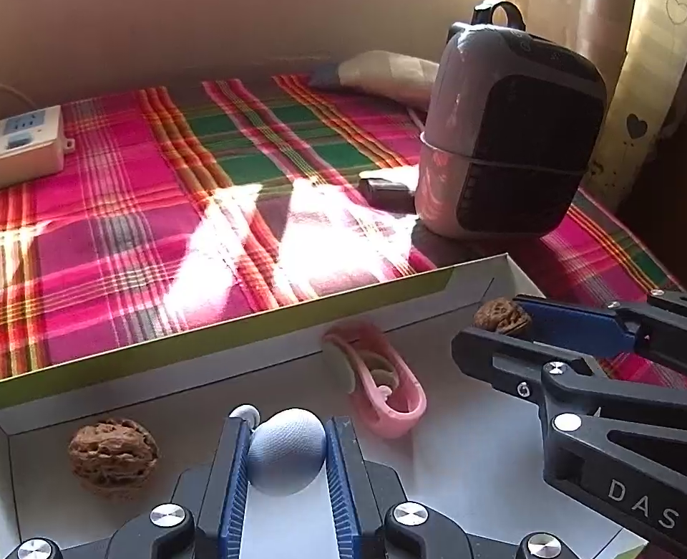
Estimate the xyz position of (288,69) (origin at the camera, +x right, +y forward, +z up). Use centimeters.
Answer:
(-5.6, 45.4, 23.8)

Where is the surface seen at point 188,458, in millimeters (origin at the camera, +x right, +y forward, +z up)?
(-55, 143, -65)

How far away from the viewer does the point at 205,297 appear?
20.1 centimetres

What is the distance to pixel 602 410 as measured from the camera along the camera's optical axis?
104mm

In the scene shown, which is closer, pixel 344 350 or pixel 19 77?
pixel 344 350

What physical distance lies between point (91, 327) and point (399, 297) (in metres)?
0.138

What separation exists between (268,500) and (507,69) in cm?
21.9

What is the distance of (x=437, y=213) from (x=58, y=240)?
216mm

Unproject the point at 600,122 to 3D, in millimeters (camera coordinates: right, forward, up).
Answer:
(161, 227, 99)

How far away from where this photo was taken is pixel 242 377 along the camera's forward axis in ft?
0.563

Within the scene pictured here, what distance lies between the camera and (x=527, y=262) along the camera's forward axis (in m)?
0.276

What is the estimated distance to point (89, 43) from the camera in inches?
13.17

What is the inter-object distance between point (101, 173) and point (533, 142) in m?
0.273

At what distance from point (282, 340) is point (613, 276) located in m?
0.268

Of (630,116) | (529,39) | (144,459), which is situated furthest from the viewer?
(630,116)

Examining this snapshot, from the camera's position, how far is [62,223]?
215 millimetres

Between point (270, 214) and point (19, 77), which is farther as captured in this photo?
point (19, 77)

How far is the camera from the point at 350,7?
448mm

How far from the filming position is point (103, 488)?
113mm

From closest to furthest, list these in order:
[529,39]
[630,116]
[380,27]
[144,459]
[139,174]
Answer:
[144,459], [529,39], [139,174], [380,27], [630,116]

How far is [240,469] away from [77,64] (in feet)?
1.412

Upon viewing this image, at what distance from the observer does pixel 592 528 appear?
0.152m

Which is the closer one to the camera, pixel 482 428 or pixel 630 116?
pixel 482 428
